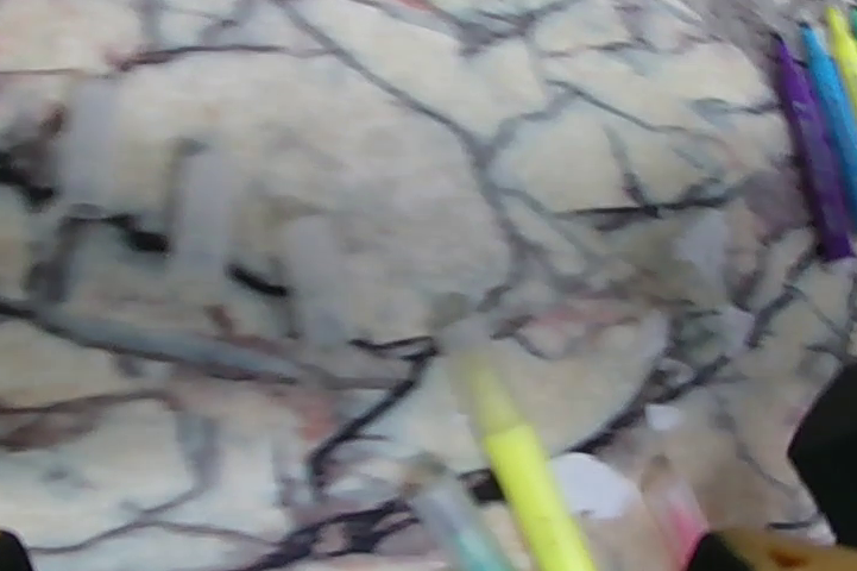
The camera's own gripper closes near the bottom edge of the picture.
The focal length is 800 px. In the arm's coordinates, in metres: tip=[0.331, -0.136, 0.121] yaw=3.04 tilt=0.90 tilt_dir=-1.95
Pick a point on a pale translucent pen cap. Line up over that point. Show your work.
Pale translucent pen cap: pixel (445, 506)
Going straight down, the gripper lands at: (179, 524)
Gap right in the picture: about 0.072 m
Gap up in the picture: about 0.004 m
Picture right, in the arm's axes = (cos(yaw), sin(yaw)) = (cos(3.04), sin(3.04)) = (-0.995, 0.101)
Picture up, in the arm's axes = (-sin(yaw), cos(yaw)) = (-0.101, -0.995)
Move = gap right * picture right + gap up * picture up = 0.072 * (-0.995, 0.101) + 0.004 * (-0.101, -0.995) = (-0.072, 0.003) m
Goal = tip + move = (0.331, -0.136) + (-0.072, 0.003) = (0.259, -0.133) m
Distance to move = sqrt((-0.072)^2 + 0.003^2) = 0.072 m
Lined up before the move (within 0.02 m)? 0.072 >= 0.02, so no
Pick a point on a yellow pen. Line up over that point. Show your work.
Yellow pen: pixel (840, 41)
Going straight down, the gripper lands at: (179, 524)
Gap right in the picture: about 0.339 m
Gap up in the picture: about 0.223 m
Picture right, in the arm's axes = (cos(yaw), sin(yaw)) = (cos(3.04), sin(3.04)) = (-0.995, 0.101)
Picture up, in the arm's axes = (-sin(yaw), cos(yaw)) = (-0.101, -0.995)
Move = gap right * picture right + gap up * picture up = 0.339 * (-0.995, 0.101) + 0.223 * (-0.101, -0.995) = (-0.360, -0.188) m
Goal = tip + move = (0.331, -0.136) + (-0.360, -0.188) = (-0.029, -0.324) m
Distance to move = sqrt((-0.360)^2 + (-0.188)^2) = 0.406 m
Lined up before the move (within 0.02 m)? 0.406 >= 0.02, so no
